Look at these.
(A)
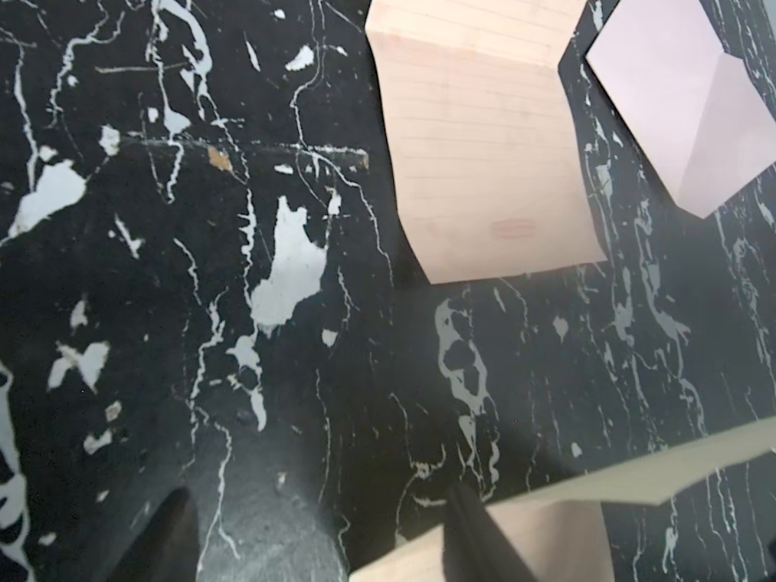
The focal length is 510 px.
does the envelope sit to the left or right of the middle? right
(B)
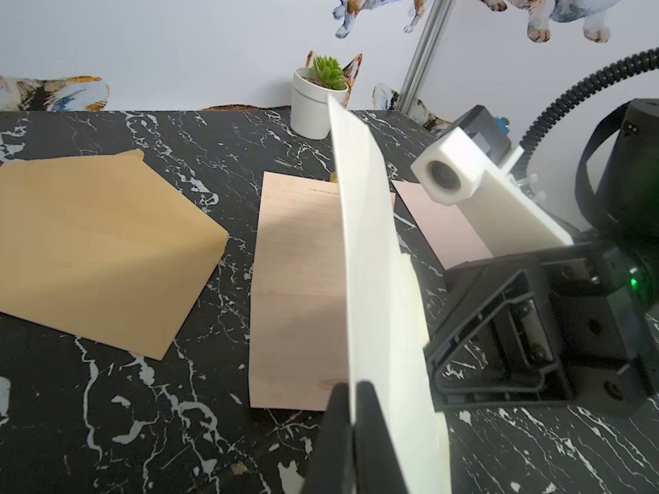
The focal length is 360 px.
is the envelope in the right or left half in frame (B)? left
